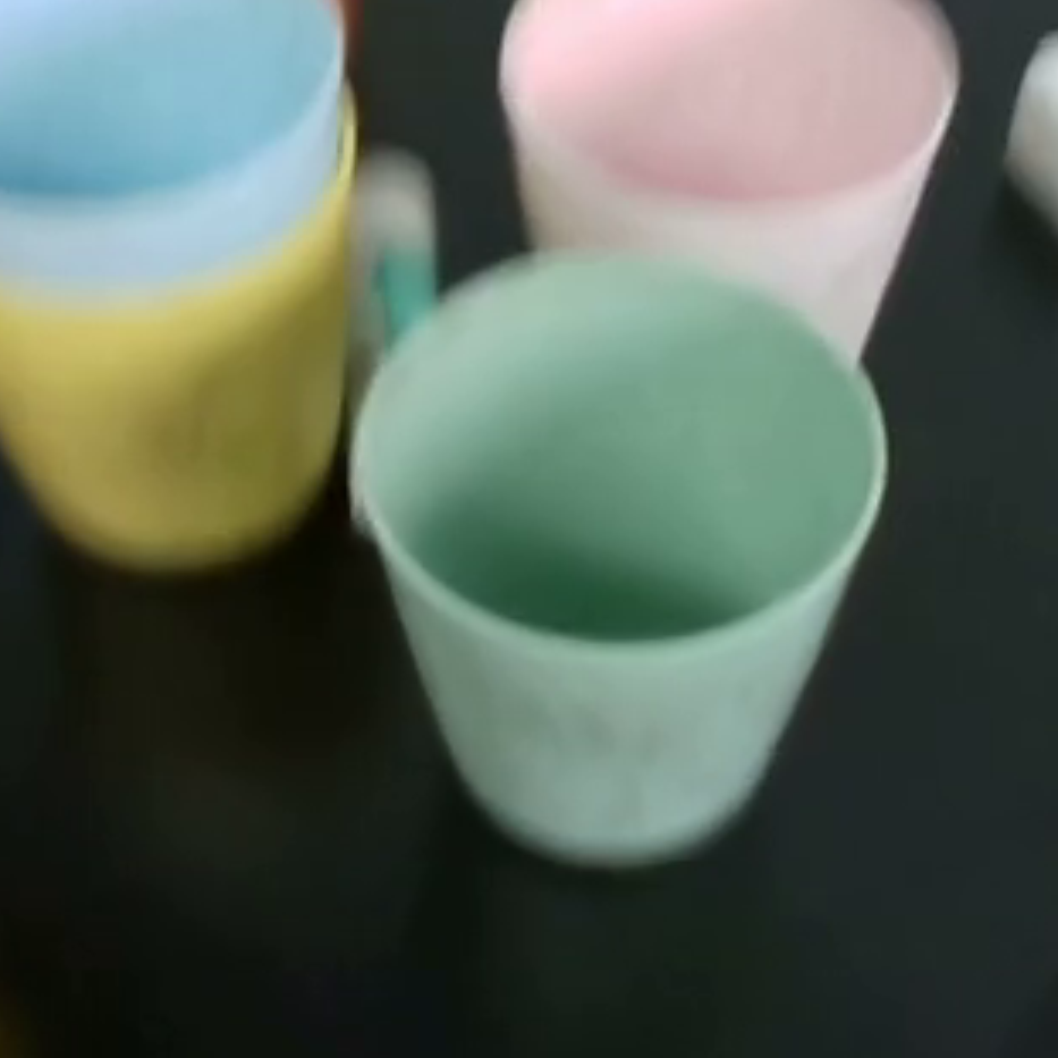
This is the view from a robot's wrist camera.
> Tell me if the green cup is wider than 0.1 m.
No
